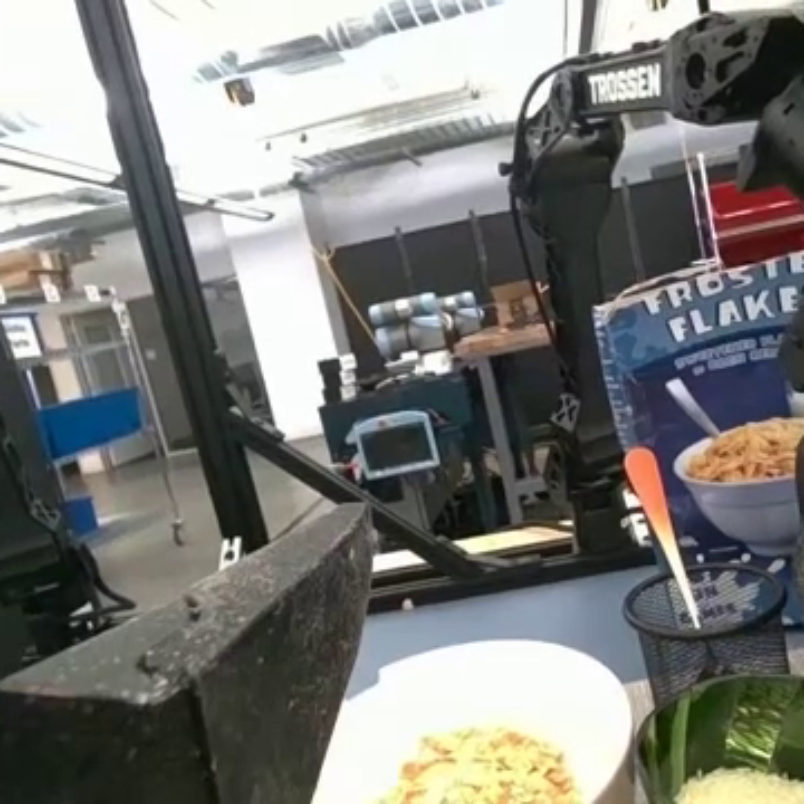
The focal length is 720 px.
In the wrist camera's image, what's the vertical gap between the green cup and the gripper's pointing direction? Answer in a sentence.
Answer: It's 0.167 metres down.
Looking down from my wrist, is the green cup off to my left? Yes or no?
Answer: no
